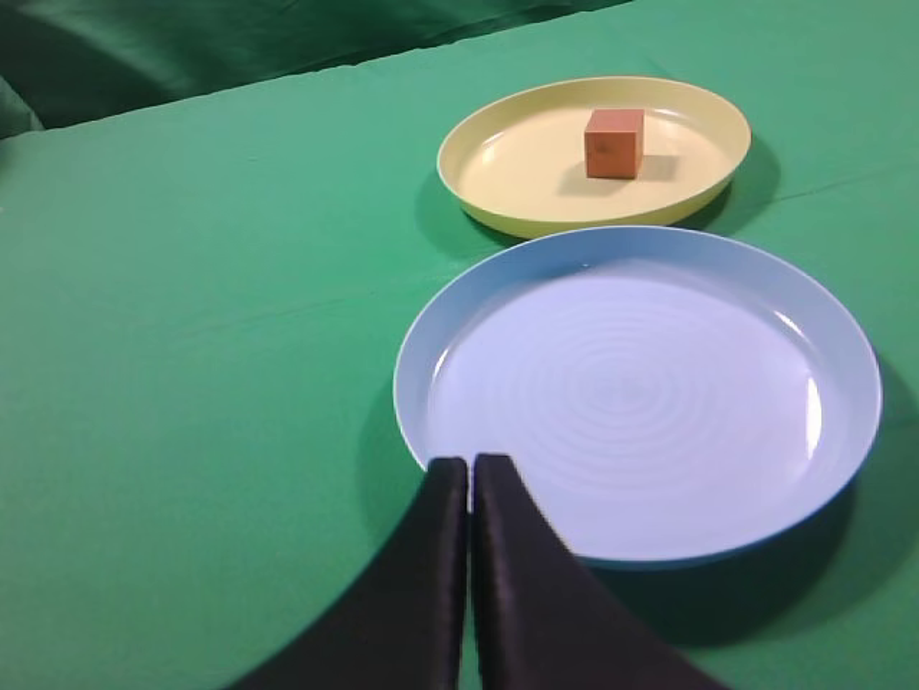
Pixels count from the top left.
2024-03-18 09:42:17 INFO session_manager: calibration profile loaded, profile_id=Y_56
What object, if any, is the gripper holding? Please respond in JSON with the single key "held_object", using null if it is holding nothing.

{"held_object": null}

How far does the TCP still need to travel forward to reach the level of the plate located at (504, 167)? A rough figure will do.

397mm

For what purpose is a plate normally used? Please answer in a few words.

Holding or serving food.

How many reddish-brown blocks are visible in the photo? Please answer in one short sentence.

There is one reddish-brown block.

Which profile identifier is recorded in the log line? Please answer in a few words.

Y_56

